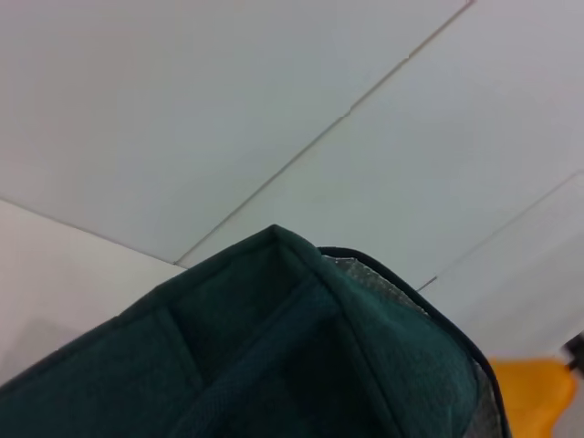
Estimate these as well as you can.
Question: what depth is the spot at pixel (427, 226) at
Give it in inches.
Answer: 25.7 inches

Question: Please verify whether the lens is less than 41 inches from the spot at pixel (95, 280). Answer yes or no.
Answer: yes

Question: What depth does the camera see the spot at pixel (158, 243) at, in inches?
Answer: 19.6 inches

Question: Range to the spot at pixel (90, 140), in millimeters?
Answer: 392 millimeters

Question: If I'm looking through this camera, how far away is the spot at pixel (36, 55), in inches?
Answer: 13.2 inches

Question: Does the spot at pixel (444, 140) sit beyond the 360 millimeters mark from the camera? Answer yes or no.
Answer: yes

